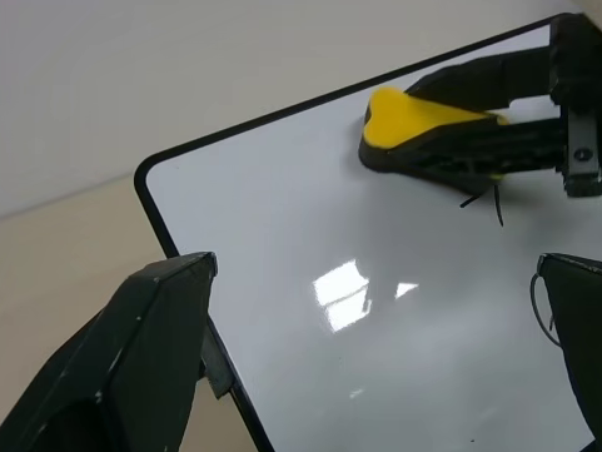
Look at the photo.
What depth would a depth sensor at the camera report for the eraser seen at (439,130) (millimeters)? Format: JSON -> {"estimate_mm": 188}
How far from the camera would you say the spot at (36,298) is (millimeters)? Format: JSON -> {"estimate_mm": 317}
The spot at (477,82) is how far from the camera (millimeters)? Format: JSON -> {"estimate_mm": 194}
